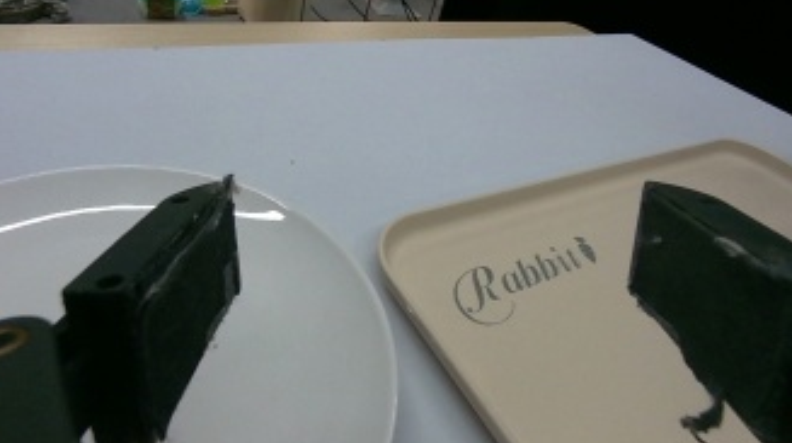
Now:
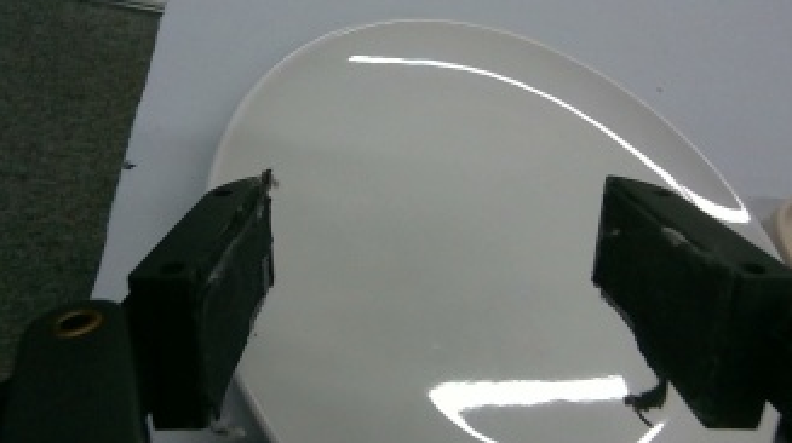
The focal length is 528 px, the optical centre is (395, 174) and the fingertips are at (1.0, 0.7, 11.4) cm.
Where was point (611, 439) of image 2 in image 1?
out of view
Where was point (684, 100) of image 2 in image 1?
[317, 163]
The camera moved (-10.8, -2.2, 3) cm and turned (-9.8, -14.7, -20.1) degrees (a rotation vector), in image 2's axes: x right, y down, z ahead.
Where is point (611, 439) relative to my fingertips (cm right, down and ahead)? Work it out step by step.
Same point in image 1: out of view, so can't triangulate
Estimated depth: about 15.1 cm
Right of the camera: about 6.3 cm
Down from the camera: about 7.7 cm
Offset = (right, down, depth) - fingertips = (6.3, 7.7, 15.1) - (1.0, 0.7, 11.4) = (5.3, 7.0, 3.7) cm
Between the fingers? no
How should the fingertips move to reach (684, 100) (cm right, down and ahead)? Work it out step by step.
Same point in image 1: (317, 163)
Lens distortion: small
Without the rotation = (317, 163) rotated by (9.8, 14.7, 20.1) degrees = (475, 70)
Parallax in x = 475 - 684 = -209 px
Pixels from centre = 475 - 395 = 80 px
Depth = (focal length * move right - pixels from centre * move ahead) / parallax = (528 * (-10.8) - 80 * 3) / (-209) = (-5702.4 - 240) / (-209) = -5942.4 / (-209) = 28.4 cm
Right of the camera: about 15.7 cm
Down from the camera: about -4.0 cm
Offset = (right, down, depth) - fingertips = (15.7, -4.0, 28.4) - (1.0, 0.7, 11.4) = (14.7, -4.7, 17.0) cm
Between the fingers? no
